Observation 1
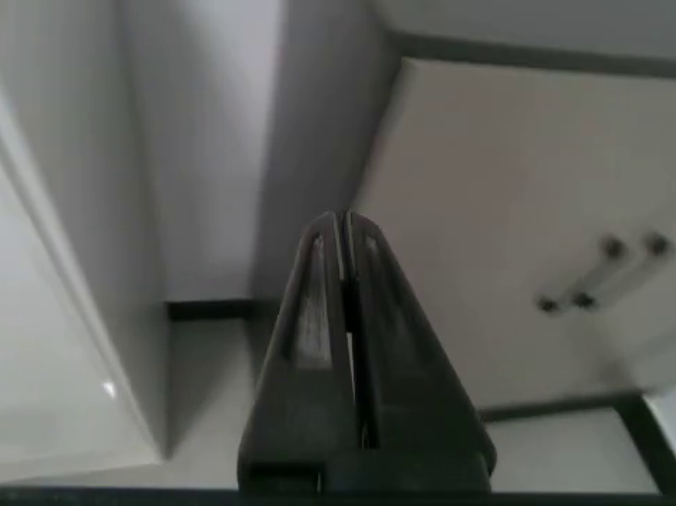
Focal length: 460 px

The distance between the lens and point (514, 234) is 41.9 cm.
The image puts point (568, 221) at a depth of 42.3 cm.
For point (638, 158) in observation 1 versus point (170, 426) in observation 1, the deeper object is point (170, 426) in observation 1.
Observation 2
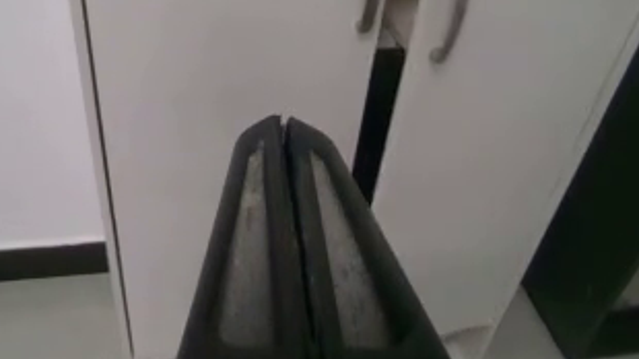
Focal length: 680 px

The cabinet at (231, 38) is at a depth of 58.4 cm.
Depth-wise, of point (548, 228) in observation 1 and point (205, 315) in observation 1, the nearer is point (548, 228) in observation 1.
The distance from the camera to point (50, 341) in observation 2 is 106.4 cm.
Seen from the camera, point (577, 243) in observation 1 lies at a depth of 45.9 cm.
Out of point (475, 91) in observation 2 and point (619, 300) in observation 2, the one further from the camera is point (619, 300) in observation 2.
